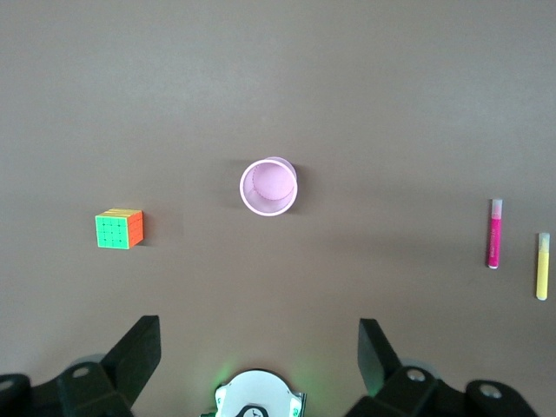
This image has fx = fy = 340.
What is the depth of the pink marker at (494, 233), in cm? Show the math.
Real span ~ 13.0 cm
Opposite edges: (493, 268), (497, 199)
Span in pixels = sqrt((497 - 493)**2 + (268 - 199)**2) = 69 px
Distance from the camera = focal length * real span / span in pixels = 340 * 13.0 / 69 = 64.1 cm
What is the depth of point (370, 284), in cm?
65.7
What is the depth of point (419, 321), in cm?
66.9
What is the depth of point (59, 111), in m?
0.617
